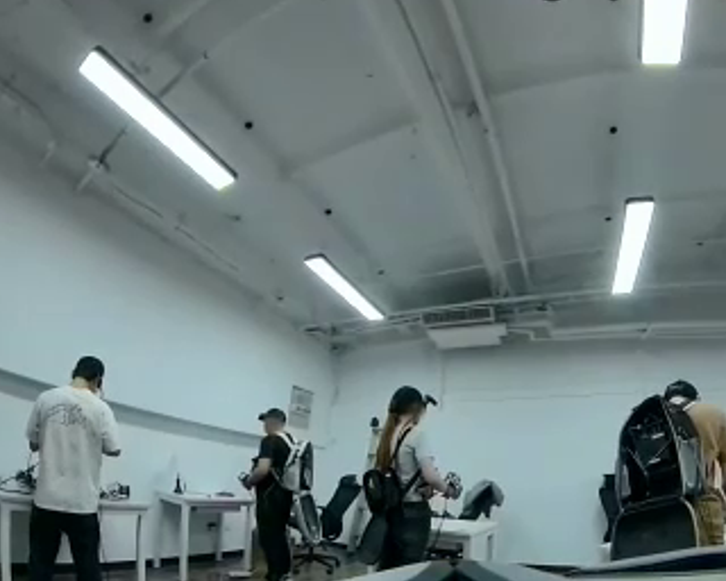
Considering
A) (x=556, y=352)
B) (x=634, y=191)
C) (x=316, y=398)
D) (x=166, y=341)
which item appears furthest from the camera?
(x=316, y=398)

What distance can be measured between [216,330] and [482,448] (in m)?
3.222

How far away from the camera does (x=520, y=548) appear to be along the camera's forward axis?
2.686 m

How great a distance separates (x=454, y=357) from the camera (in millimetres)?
4258

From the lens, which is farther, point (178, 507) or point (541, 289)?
point (541, 289)

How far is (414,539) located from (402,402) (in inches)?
30.14

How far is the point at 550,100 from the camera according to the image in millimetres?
2165

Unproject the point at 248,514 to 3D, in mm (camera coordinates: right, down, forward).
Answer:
(-1213, 2042, 2855)

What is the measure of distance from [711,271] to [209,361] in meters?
5.766

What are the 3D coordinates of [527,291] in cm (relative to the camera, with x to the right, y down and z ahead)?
(191.8, -6.1, 383.9)

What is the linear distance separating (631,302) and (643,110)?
2406 millimetres

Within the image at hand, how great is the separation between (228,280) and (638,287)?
427.0 cm

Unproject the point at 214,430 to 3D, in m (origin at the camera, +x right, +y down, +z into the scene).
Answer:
(-1.584, 1.334, 3.325)

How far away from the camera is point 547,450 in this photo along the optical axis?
3.115 metres

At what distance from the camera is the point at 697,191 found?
229.9 cm

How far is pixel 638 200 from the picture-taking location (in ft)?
5.923

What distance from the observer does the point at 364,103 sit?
241.6 cm

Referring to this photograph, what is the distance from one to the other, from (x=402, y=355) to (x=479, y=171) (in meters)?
2.688

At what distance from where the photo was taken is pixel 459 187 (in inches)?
108.07

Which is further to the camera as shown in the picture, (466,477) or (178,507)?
(466,477)

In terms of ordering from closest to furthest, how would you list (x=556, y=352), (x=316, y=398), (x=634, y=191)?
(x=634, y=191), (x=556, y=352), (x=316, y=398)

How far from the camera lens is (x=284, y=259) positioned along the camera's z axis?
3.884 m
